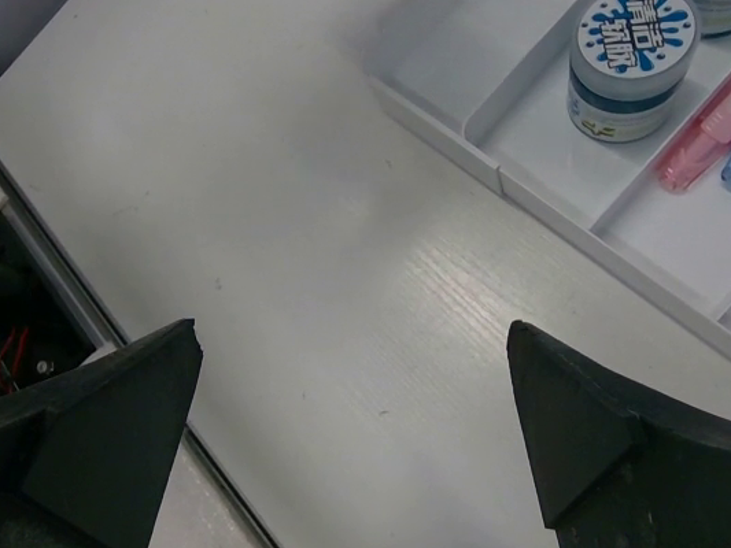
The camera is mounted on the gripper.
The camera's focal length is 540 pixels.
Which lies at the greater depth: the spot at [69, 80] or the spot at [236, 461]?
[A] the spot at [69, 80]
[B] the spot at [236, 461]
Answer:
[A] the spot at [69, 80]
Estimate depth: the spot at [567, 223].
[A] 67.5 centimeters
[B] 46.1 centimeters
[C] 31.6 centimeters
[D] 98.6 centimeters
Answer:
[C] 31.6 centimeters
From this vantage point, how far off is the spot at [137, 30]?
[A] 120.8 centimeters
[B] 183.7 centimeters
[C] 79.4 centimeters
[D] 52.2 centimeters
Answer:
[D] 52.2 centimeters
Is the spot at [634, 288] less than 48 centimeters out from the lens?
[A] Yes
[B] No
Answer:
[A] Yes
